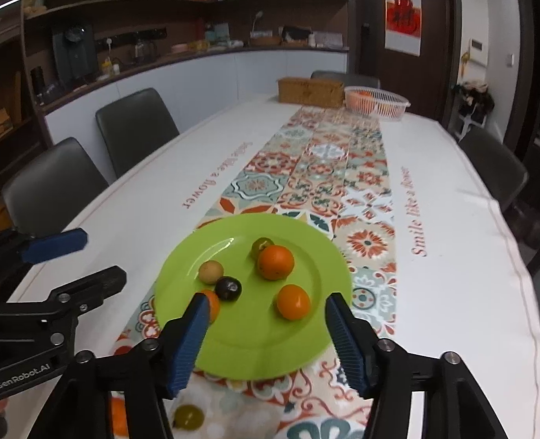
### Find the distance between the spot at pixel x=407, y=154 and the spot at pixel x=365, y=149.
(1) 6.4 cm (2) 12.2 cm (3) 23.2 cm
(2) 12.2 cm

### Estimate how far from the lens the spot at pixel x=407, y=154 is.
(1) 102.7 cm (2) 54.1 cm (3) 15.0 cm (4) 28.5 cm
(2) 54.1 cm

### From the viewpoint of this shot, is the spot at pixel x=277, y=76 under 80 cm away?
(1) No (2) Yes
(1) No

